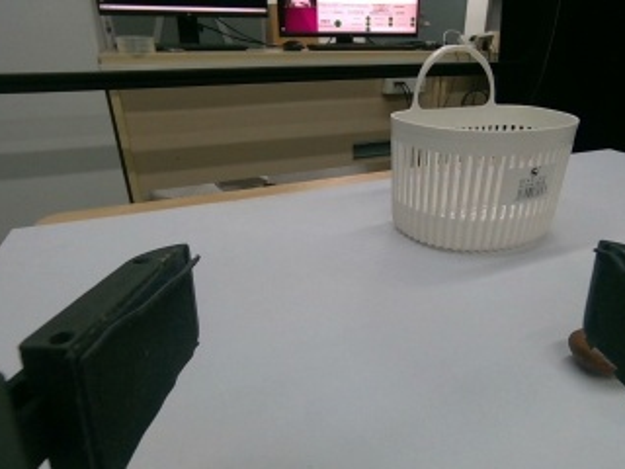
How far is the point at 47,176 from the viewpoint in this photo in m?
1.296

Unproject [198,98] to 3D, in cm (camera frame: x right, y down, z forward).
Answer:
(-36.2, -43.4, 138.7)

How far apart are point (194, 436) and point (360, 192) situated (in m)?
0.343

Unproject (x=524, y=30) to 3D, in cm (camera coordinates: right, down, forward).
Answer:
(68.7, -66.2, 131.6)

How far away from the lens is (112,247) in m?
0.375

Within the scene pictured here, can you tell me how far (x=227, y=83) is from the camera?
110.6 cm

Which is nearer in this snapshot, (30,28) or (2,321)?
(2,321)

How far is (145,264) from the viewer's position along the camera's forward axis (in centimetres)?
8.3

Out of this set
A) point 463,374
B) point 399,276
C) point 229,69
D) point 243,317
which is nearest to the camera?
point 463,374

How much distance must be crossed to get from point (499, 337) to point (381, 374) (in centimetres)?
7.8

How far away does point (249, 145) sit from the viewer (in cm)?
150.9

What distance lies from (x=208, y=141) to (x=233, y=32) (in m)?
0.860

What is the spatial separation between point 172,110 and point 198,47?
0.345 metres

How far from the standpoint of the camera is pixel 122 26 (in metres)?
1.996

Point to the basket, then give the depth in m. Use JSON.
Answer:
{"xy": [481, 176], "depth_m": 0.306}

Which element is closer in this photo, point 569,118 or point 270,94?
point 569,118

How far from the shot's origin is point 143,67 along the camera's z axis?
4.113ft

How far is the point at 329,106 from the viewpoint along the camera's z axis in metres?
1.553
